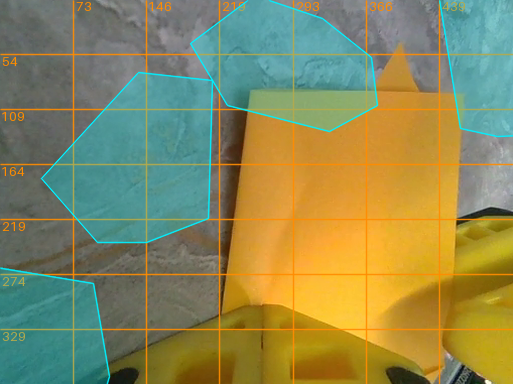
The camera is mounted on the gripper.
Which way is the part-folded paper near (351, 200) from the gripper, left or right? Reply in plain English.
Right!

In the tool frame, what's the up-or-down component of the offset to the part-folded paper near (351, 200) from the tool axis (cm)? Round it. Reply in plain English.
Nudge it 2 centimetres up.

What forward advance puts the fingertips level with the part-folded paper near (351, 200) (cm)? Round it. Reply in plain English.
Approx. 2 centimetres.

